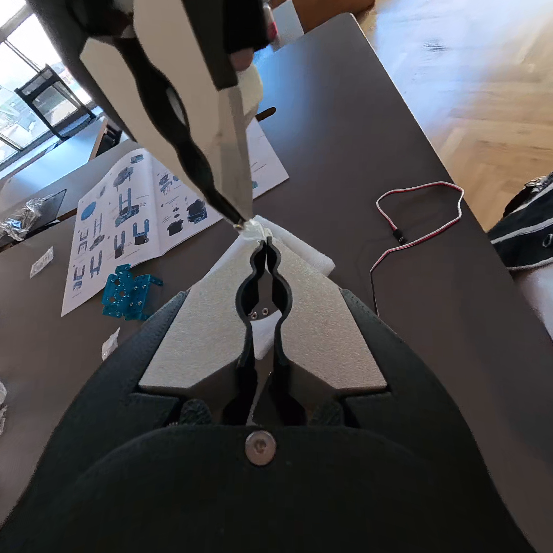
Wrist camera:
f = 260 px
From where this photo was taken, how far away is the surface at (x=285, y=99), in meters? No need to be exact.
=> About 0.40 metres from the camera.
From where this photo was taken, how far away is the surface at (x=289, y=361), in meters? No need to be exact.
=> About 0.07 metres from the camera.
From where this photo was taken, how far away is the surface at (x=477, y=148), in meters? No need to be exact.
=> About 1.34 metres from the camera.
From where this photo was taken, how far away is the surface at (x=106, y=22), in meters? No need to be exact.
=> About 0.11 metres from the camera.
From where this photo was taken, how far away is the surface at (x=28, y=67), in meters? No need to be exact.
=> About 2.71 metres from the camera.
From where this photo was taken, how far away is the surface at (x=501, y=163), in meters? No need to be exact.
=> About 1.27 metres from the camera.
